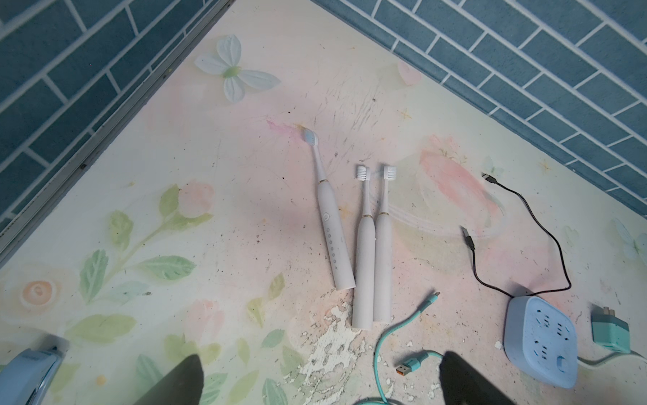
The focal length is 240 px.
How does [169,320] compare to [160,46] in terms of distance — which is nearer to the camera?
[169,320]

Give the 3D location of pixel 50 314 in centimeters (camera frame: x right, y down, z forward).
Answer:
(-25.8, 9.8, 21.8)

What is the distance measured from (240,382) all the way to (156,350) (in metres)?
0.089

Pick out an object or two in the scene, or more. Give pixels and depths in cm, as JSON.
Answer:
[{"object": "table", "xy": [226, 305], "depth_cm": 26.1}]

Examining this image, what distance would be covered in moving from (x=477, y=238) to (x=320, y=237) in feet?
0.875

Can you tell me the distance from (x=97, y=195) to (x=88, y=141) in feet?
0.370

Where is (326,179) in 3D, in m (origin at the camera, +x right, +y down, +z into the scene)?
(0.003, -0.028, 0.338)

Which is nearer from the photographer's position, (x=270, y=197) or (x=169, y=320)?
(x=169, y=320)

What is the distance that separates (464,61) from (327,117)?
0.288 metres

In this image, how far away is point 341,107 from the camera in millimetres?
408

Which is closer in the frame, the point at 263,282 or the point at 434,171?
the point at 263,282

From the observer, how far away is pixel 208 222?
286 mm

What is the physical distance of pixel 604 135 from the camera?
485 mm

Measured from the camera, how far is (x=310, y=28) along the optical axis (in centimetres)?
45.4

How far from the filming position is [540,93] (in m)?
0.467

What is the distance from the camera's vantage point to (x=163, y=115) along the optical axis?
1.044 ft

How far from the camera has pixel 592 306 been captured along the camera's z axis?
1.368 feet

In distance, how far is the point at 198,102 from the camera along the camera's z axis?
33.9cm
